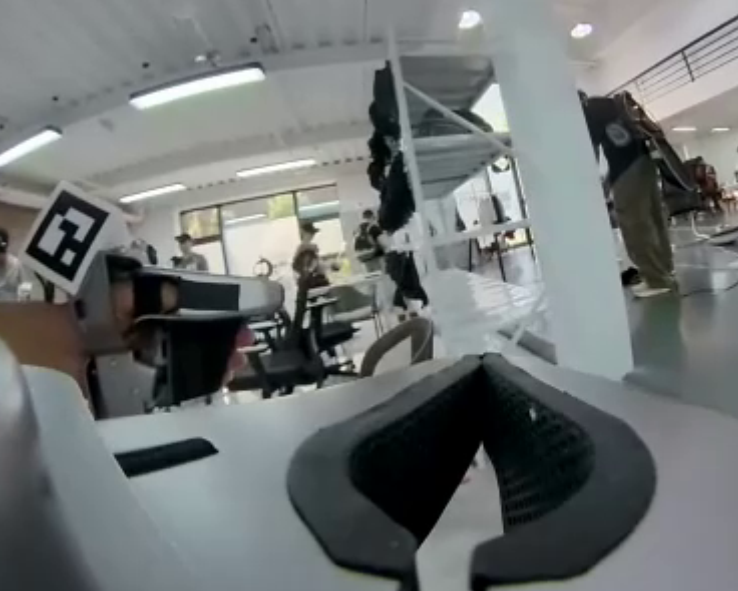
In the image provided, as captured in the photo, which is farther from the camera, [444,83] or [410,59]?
[444,83]

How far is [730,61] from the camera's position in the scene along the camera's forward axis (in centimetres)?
156.5

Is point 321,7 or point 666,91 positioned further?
point 666,91

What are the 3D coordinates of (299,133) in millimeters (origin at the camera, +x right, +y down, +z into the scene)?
(-1109, -2216, 4065)

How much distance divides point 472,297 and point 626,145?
1.36 meters

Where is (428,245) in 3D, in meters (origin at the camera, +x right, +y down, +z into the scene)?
(0.212, -0.180, 1.100)

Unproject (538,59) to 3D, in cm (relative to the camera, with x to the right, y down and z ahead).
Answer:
(57.9, -87.0, 76.5)

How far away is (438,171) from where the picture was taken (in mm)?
1661

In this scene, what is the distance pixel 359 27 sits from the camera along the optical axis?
1.88 m

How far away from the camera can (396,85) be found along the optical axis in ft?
3.29

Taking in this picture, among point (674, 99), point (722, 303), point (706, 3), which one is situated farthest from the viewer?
point (674, 99)

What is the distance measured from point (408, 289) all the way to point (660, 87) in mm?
7257

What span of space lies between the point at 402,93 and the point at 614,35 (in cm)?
778.5

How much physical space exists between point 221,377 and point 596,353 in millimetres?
1225

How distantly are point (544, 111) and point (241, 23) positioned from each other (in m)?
2.35

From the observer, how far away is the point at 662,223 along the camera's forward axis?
1.32m

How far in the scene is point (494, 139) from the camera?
1050 millimetres

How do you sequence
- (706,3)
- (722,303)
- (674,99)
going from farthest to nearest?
(674,99) > (706,3) > (722,303)

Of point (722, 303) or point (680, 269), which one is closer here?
point (722, 303)

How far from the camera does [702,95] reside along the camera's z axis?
96.21 inches

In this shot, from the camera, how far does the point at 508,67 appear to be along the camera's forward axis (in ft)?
2.79

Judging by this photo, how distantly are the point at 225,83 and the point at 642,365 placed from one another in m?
3.18

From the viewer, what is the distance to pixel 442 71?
1164 millimetres
